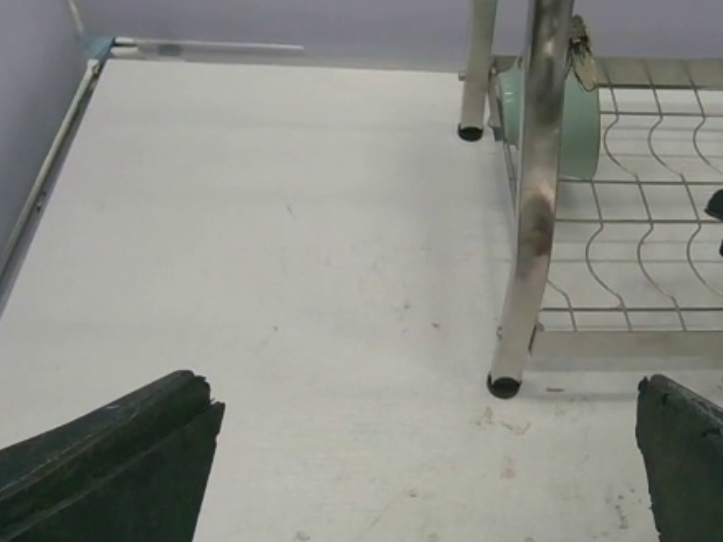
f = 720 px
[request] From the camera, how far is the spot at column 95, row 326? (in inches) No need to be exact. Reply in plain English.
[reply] Seen from the camera, the spot at column 95, row 326 lies at a depth of 21 inches.
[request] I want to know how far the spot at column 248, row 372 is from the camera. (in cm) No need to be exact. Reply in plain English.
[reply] The spot at column 248, row 372 sits 50 centimetres from the camera.
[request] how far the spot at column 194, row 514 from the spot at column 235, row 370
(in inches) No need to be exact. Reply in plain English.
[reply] A string stretched from the spot at column 194, row 514 to the spot at column 235, row 370 would measure 15 inches.
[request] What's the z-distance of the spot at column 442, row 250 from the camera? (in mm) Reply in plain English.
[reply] The z-distance from the camera to the spot at column 442, row 250 is 566 millimetres.
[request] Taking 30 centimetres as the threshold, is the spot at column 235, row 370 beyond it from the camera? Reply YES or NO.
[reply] YES
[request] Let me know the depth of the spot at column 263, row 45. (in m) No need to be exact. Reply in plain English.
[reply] The range from the camera to the spot at column 263, row 45 is 0.74 metres.
